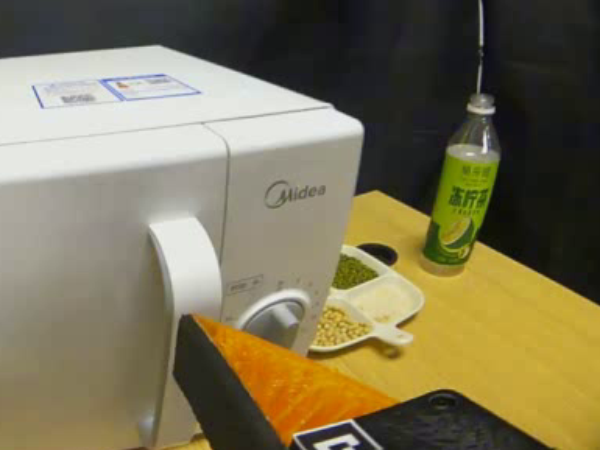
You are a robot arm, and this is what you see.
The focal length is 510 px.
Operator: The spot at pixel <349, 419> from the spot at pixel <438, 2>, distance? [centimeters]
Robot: approximately 88.4 centimeters
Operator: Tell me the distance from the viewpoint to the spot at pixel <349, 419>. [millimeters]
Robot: approximately 99 millimeters
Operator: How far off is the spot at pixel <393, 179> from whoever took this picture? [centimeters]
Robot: approximately 86.4 centimeters
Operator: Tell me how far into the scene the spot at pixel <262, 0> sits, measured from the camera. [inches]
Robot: approximately 24.7 inches
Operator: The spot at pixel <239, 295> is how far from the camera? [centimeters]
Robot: approximately 21.8 centimeters
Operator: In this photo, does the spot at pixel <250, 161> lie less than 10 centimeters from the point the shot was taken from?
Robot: no
